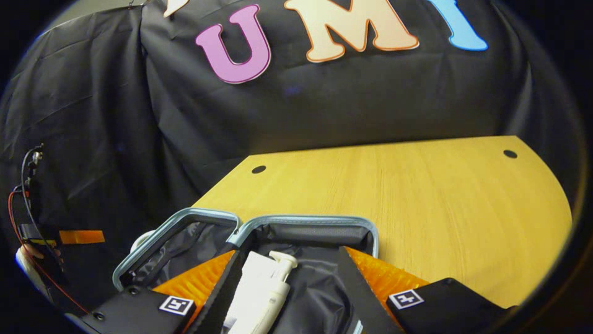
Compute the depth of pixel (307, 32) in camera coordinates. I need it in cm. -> 49.4 centimetres
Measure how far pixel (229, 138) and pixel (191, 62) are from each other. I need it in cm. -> 42.8 centimetres
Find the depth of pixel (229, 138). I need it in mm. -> 817 millimetres
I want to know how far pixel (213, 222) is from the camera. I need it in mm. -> 390 millimetres
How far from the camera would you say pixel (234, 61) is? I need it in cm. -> 59.9 centimetres
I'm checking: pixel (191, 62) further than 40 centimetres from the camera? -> Yes
